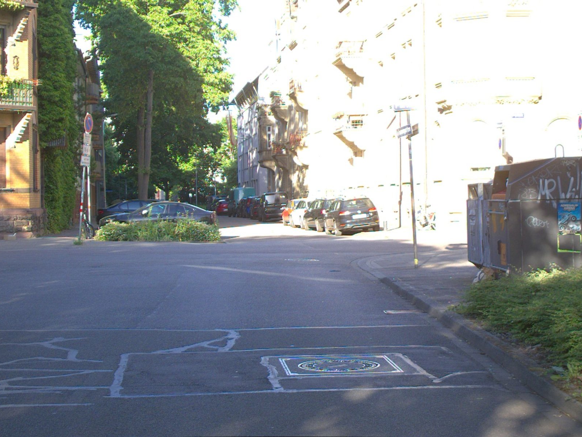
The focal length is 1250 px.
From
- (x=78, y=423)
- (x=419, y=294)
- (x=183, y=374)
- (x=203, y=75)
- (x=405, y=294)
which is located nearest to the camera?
(x=78, y=423)

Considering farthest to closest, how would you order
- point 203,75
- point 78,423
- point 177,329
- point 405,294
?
point 203,75, point 405,294, point 177,329, point 78,423

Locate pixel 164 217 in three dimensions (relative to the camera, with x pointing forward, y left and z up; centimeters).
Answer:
(4694, 477, 2)

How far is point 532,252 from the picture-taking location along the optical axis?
15624mm

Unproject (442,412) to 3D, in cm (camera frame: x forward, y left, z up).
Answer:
(885, -107, -137)

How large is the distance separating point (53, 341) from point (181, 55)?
50.5 metres

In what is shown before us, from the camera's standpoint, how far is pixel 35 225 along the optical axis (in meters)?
42.2

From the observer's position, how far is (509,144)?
4039 centimetres

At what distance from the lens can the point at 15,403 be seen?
922cm

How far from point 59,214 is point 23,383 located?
39665mm

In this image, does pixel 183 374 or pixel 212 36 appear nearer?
pixel 183 374

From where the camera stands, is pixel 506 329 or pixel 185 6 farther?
pixel 185 6

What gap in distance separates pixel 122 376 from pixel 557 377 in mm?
3618

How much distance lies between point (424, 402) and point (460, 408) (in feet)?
0.98

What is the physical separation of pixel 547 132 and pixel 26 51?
59.5ft

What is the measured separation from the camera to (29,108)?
1616 inches

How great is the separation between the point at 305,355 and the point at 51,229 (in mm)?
33444

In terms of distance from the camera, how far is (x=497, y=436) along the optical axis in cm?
799

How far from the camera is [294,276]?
72.9ft

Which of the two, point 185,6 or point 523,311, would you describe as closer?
point 523,311

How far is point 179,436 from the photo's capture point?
8.04 metres

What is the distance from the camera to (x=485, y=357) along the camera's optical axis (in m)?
11.6

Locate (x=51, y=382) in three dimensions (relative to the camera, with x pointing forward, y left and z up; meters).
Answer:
(10.25, 1.98, -1.34)
